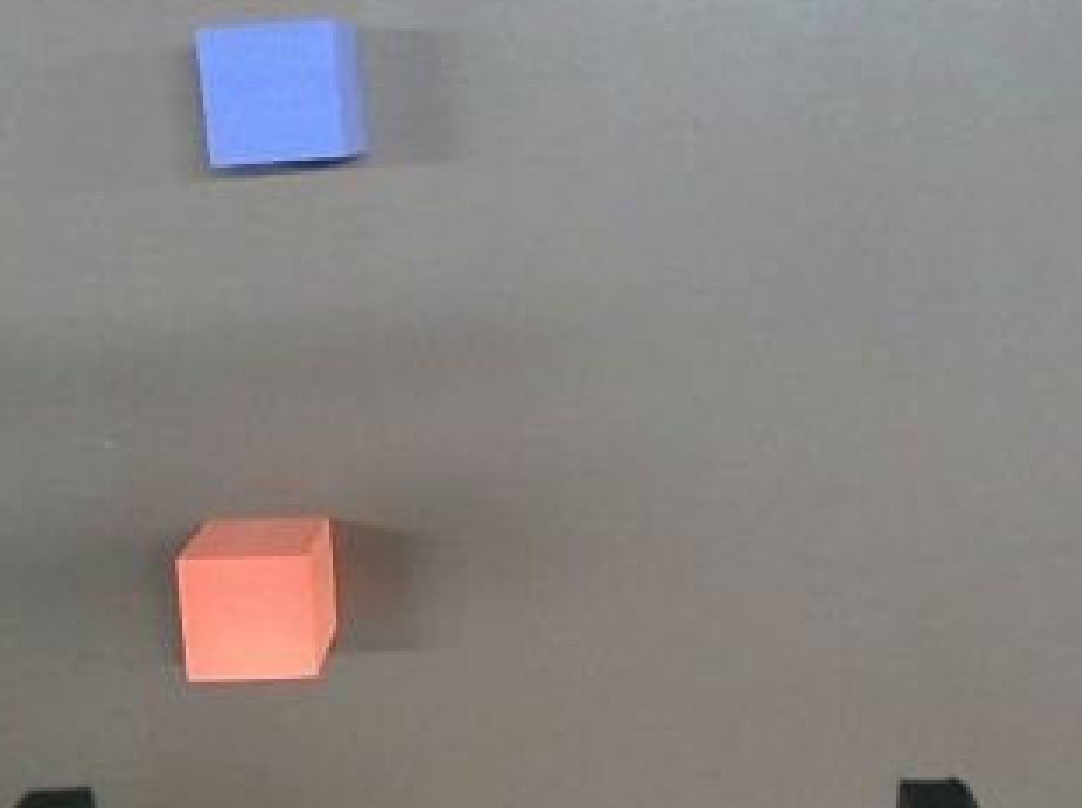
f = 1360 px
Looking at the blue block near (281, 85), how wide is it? About 6.7 cm.
